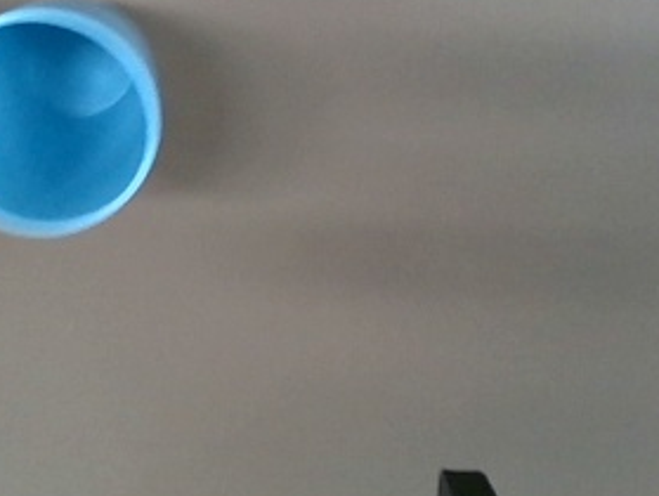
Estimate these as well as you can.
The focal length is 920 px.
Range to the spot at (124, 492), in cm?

Approximately 48.5 centimeters

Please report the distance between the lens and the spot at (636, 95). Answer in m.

Approximately 0.433 meters

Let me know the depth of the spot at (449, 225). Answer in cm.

Approximately 44.7 centimeters

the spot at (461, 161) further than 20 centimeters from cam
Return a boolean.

True

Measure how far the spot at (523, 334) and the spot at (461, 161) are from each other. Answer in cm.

Approximately 9.9 centimeters

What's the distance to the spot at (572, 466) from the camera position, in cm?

Approximately 51.2 centimeters

